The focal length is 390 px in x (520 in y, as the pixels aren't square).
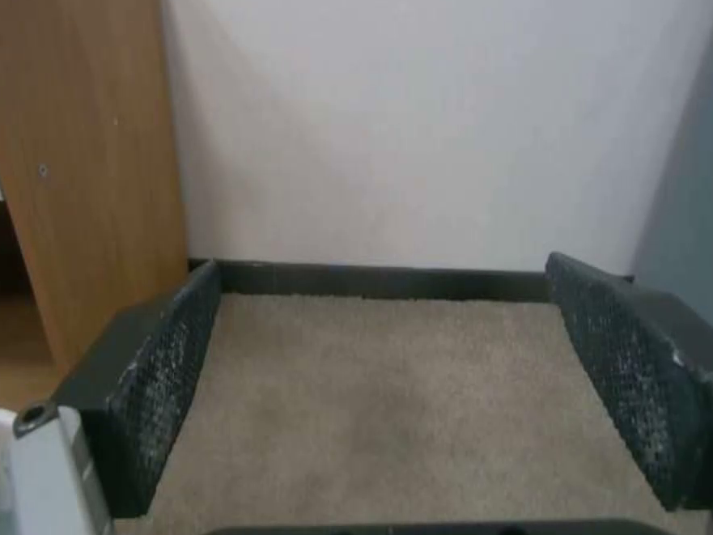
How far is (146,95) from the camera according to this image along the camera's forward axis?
0.528 m

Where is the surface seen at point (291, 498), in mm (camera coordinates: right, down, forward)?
(-82, 218, 493)

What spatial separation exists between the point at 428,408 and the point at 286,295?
31.1 cm

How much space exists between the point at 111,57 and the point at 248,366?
37.2 centimetres

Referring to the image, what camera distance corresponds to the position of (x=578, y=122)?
670 millimetres

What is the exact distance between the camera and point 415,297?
0.777 meters

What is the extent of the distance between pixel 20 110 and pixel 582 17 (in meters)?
0.719

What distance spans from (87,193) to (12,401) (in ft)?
0.731

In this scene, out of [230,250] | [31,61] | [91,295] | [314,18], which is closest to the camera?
[31,61]

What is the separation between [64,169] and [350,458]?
1.374 feet

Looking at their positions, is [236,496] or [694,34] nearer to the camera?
[236,496]

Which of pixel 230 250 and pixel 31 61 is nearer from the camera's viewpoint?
pixel 31 61

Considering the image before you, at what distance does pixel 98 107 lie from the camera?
422mm

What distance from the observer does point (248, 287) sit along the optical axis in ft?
2.436

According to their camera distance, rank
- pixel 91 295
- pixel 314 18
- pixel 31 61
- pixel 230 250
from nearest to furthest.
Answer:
pixel 31 61 → pixel 91 295 → pixel 314 18 → pixel 230 250

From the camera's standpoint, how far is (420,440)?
567mm

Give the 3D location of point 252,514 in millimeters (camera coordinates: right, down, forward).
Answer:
(-127, 226, 478)

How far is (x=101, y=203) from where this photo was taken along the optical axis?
1.431 ft

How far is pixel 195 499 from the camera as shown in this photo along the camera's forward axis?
1.583ft

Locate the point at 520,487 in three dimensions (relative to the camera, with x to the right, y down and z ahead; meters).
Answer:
(0.220, 0.222, 0.530)

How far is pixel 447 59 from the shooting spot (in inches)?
24.21

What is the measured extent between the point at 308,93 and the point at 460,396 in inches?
17.14

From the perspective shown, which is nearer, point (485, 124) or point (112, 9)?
point (112, 9)
